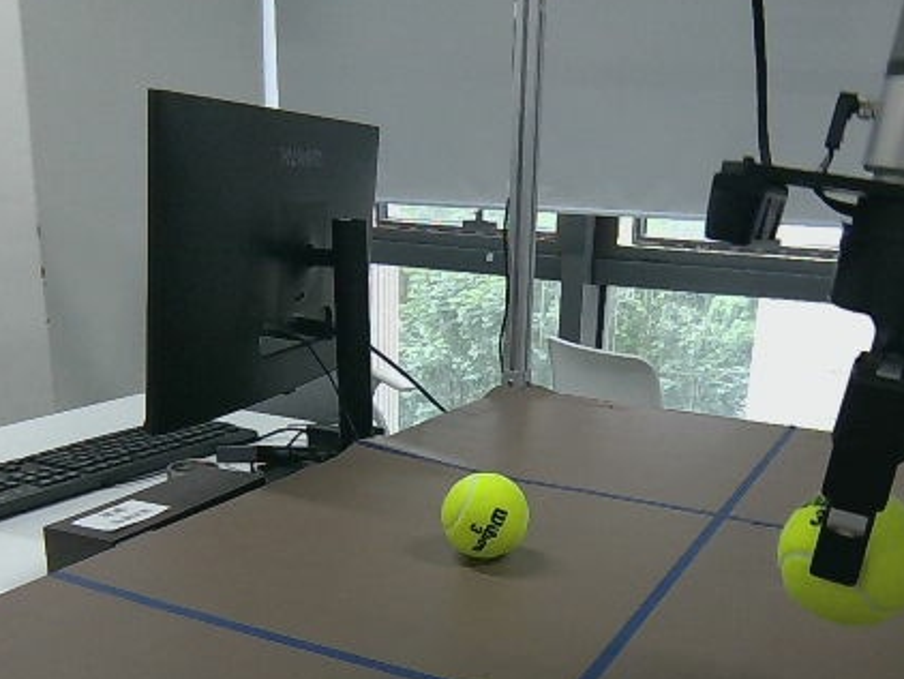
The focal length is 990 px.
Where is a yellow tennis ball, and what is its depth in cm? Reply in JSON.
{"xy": [487, 515], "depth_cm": 75.8}
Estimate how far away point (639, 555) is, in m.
0.811
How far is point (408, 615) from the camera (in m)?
0.680
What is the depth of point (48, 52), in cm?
201.1
